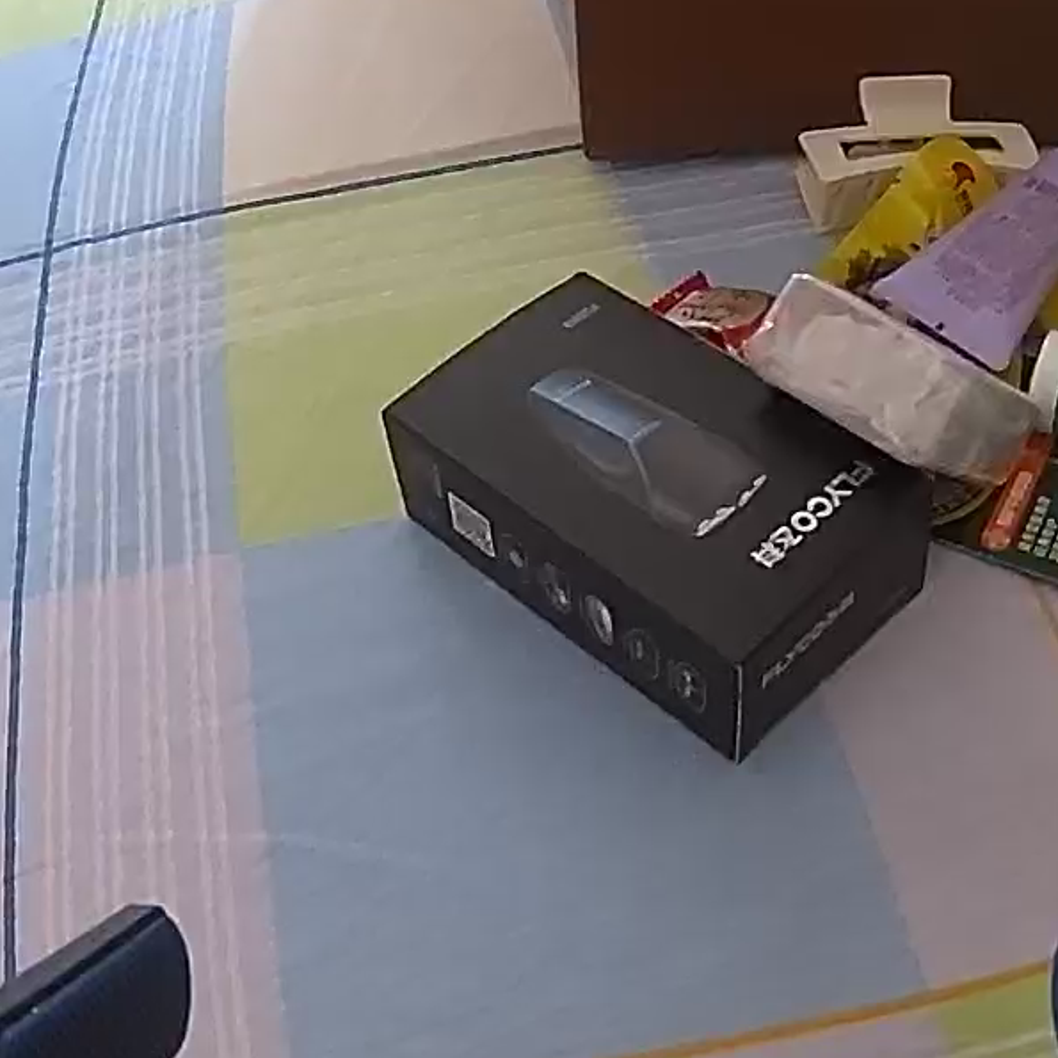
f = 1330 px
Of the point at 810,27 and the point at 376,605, the point at 810,27 is higher.
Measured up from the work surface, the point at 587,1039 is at 0 mm.
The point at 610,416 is 44 mm above the work surface.
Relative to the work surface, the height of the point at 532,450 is 44 mm.
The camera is 302 mm above the work surface.
